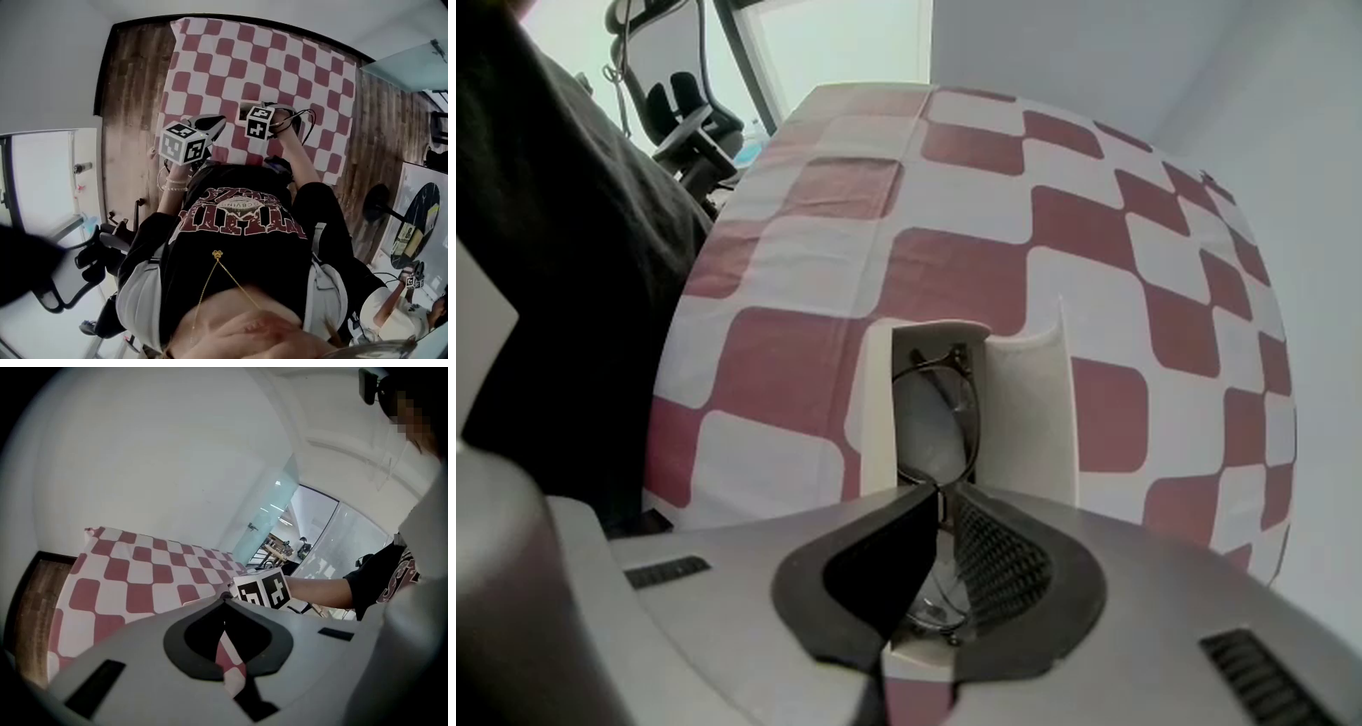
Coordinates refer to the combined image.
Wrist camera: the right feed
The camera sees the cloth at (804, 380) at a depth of 139 mm.
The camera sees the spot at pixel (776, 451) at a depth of 132 mm.
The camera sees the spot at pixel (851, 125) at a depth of 188 mm.
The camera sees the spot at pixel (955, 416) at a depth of 136 mm.
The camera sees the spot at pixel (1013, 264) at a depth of 146 mm.
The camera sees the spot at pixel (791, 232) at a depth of 162 mm.
